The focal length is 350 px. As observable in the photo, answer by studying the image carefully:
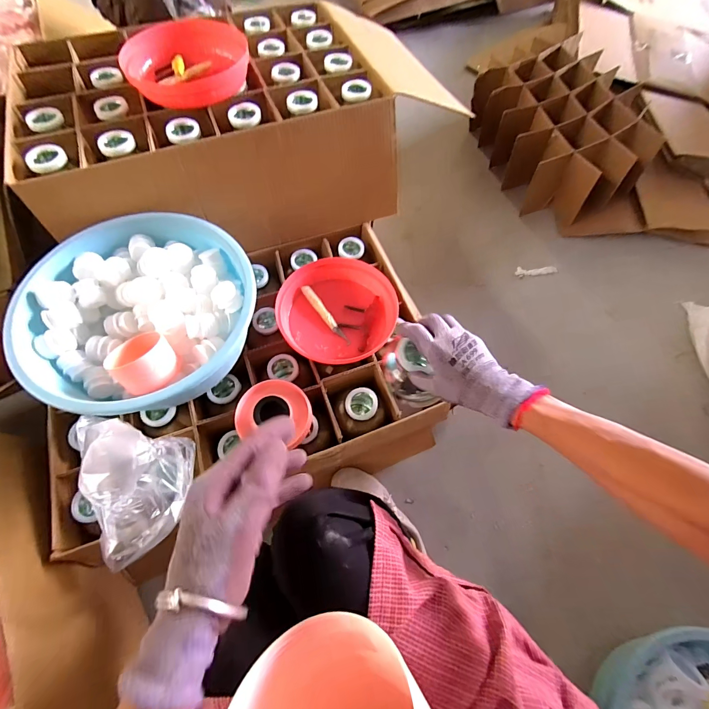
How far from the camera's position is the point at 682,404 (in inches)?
41.55

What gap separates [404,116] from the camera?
1.438 meters

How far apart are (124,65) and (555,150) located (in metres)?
1.154

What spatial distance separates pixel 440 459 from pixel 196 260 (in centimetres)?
67.2

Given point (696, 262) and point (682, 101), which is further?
point (682, 101)

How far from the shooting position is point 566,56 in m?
1.415

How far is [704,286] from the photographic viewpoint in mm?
1227

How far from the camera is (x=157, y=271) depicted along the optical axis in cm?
61.8

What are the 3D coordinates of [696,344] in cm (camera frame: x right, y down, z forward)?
(107.1, -3.0, 109.7)

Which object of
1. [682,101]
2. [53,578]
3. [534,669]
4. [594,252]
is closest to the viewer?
[534,669]

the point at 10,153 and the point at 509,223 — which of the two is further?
the point at 509,223

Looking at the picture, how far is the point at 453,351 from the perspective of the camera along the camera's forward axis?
0.392 m

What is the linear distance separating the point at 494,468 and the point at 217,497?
71.2 cm

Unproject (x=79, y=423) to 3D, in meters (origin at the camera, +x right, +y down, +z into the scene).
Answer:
(-0.370, 0.093, 0.471)

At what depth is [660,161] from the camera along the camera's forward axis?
4.331ft

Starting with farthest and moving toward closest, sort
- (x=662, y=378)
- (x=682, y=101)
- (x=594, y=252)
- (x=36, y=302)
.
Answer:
1. (x=682, y=101)
2. (x=594, y=252)
3. (x=662, y=378)
4. (x=36, y=302)

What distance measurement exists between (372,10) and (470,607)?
7.598 feet

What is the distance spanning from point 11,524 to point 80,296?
353 mm

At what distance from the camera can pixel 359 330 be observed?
699 millimetres

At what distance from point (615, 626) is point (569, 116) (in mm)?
1477

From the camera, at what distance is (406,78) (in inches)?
34.43

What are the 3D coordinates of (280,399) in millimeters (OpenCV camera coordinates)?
(-127, 77, 603)

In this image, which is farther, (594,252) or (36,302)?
(594,252)
